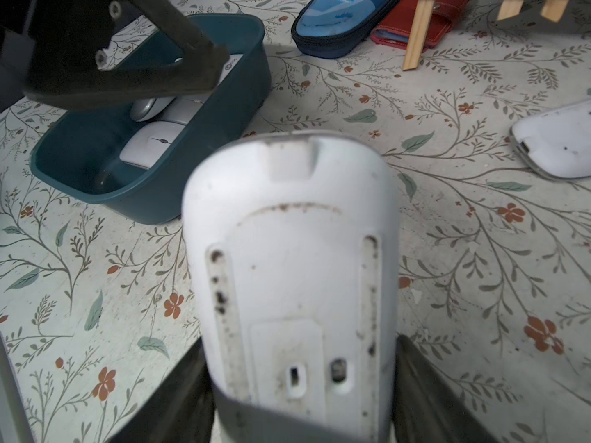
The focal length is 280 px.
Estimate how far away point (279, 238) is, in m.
0.06
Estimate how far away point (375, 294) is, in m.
0.06
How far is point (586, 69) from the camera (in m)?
0.26
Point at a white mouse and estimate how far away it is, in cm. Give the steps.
Pixel: (151, 141)
Edges: (131, 164), (167, 122)
Apparent size = √((167 − 131)² + (164 − 122)²) = 55 px
Actual size ≈ 5.6 cm
Distance = focal length × actual size / apparent size = 280 × 5.6 / 55 = 28.5 cm
